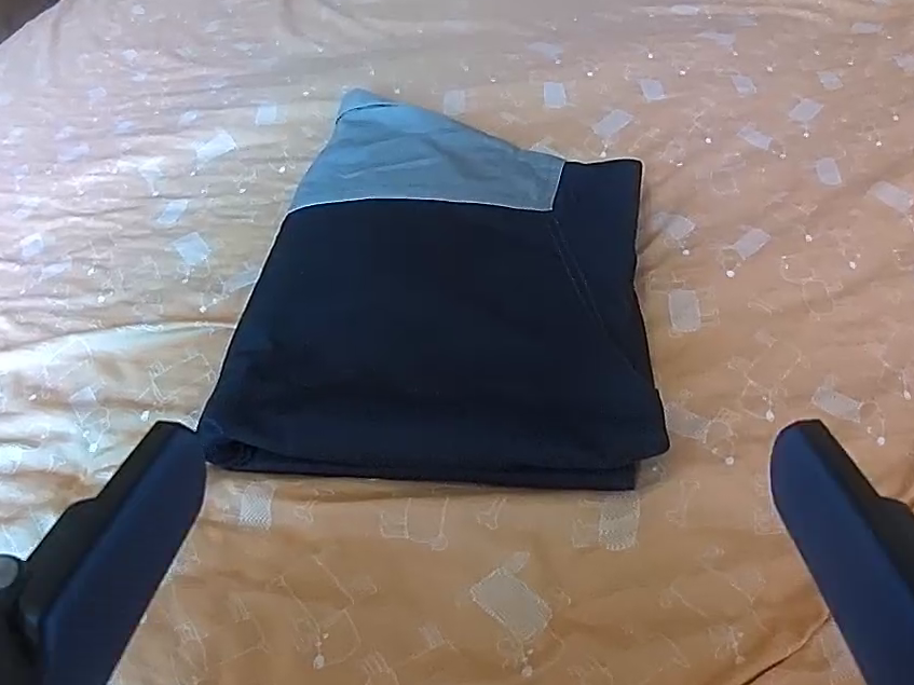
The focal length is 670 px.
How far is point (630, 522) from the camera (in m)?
0.321
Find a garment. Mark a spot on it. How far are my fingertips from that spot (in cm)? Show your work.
Where the fingertips would meet: pixel (483, 443), depth ≈ 12.9 cm
Garment: pixel (450, 341), depth ≈ 39.5 cm
Ahead = object depth - fingertip depth = 39.5 - 12.9 = 26.6 cm
Right of the fingertips ≈ -1.7 cm
Down from the fingertips ≈ 1.3 cm
Total distance = sqrt(ahead^2 + right^2 + down^2) = sqrt(26.6^2 + (-1.7)^2 + 1.3^2) = 26.7 cm
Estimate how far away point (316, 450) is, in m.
0.350
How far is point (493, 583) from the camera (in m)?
0.303
